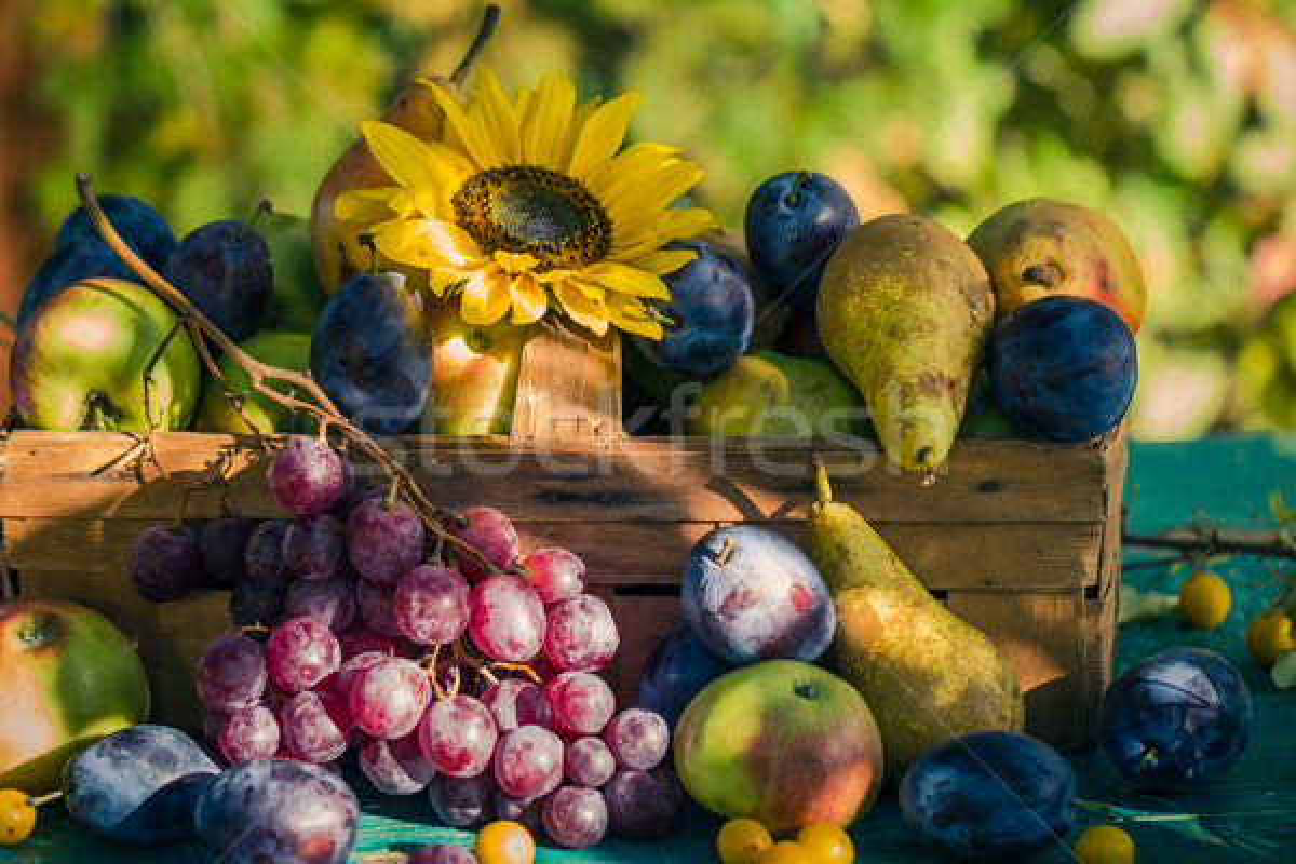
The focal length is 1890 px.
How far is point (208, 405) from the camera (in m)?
0.675
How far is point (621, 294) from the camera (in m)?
0.670
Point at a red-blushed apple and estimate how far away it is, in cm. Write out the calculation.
Pixel: (780, 746)
Edges: (675, 731), (880, 761)
Apparent span = √((880 − 675)² + (761 − 731)²) = 207 px
Real span ≈ 6.2 cm
Depth = focal length × real span ÷ apparent span = 1890 × 6.2 ÷ 207 = 56.6 cm
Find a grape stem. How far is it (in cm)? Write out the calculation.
Pixel: (266, 374)
Edges: (76, 189), (495, 573)
Apparent span = √((495 − 76)² + (573 − 189)²) = 568 px
Real span ≈ 18.4 cm
Depth = focal length × real span ÷ apparent span = 1890 × 18.4 ÷ 568 = 61.2 cm
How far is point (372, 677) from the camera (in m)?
0.563
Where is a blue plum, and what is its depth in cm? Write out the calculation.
Pixel: (374, 351)
Edges: (368, 273), (381, 433)
Apparent span = √((381 − 368)² + (433 − 273)²) = 161 px
Real span ≈ 5.4 cm
Depth = focal length × real span ÷ apparent span = 1890 × 5.4 ÷ 161 = 63.4 cm
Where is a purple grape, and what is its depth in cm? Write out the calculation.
Pixel: (385, 541)
Edges: (383, 584), (385, 500)
Apparent span = √((385 − 383)² + (584 − 500)²) = 84 px
Real span ≈ 2.6 cm
Depth = focal length × real span ÷ apparent span = 1890 × 2.6 ÷ 84 = 58.5 cm
